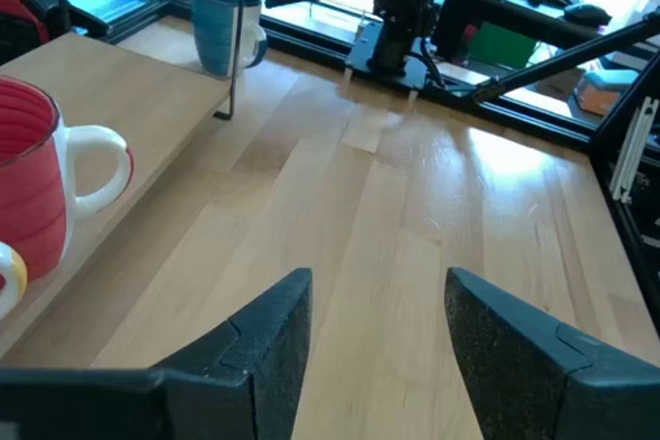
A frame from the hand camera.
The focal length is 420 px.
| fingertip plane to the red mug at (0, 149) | 14.6 cm |
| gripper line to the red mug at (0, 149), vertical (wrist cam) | Up by 0.5 cm |
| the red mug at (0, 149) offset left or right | Left by 21.0 cm |
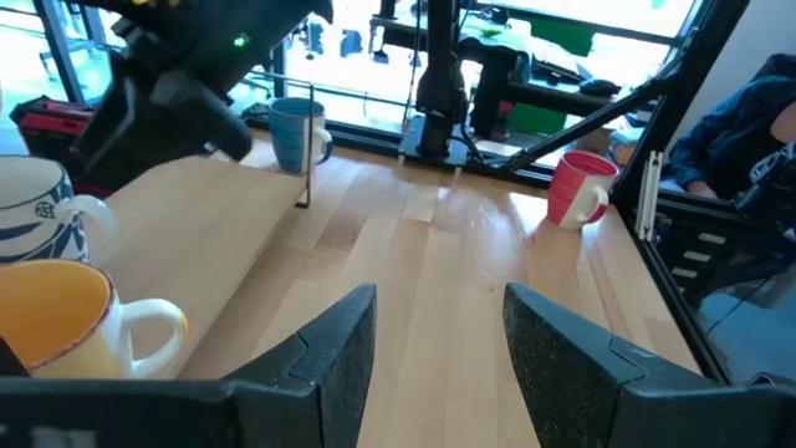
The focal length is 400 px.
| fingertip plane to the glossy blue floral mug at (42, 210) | 17.4 cm |
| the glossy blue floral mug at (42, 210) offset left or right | Left by 26.7 cm |
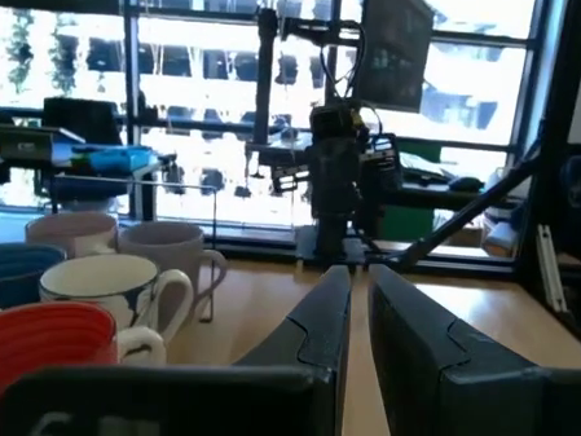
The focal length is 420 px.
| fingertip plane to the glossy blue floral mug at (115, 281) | 18.0 cm |
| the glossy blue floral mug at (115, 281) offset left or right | Left by 16.3 cm |
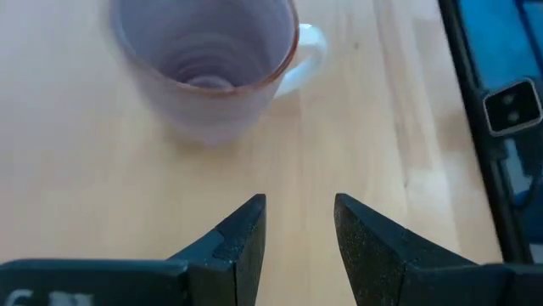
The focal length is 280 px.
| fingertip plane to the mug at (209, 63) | 11.2 cm |
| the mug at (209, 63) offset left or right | Left by 5.7 cm |
